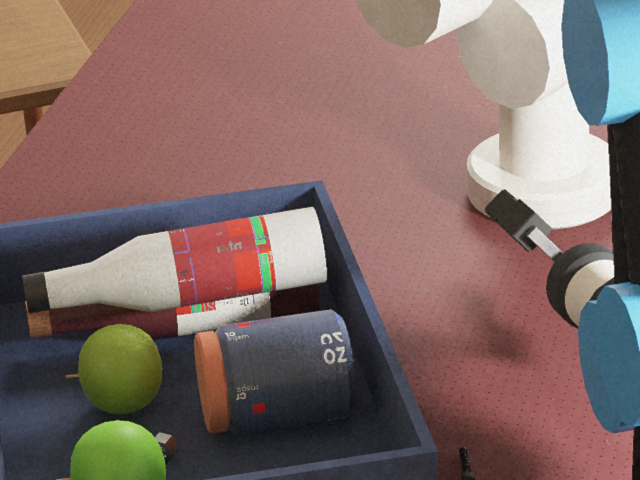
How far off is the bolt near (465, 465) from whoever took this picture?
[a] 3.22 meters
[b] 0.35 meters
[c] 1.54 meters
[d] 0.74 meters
c
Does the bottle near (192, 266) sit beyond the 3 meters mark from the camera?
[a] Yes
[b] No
b
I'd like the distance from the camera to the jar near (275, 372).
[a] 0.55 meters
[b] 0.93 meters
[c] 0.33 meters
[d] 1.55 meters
d
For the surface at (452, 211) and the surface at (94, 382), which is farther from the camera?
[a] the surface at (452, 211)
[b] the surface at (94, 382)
a
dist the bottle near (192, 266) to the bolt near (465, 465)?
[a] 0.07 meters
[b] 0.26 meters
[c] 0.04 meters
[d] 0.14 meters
b
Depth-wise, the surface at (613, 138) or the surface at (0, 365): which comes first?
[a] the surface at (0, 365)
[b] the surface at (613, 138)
b
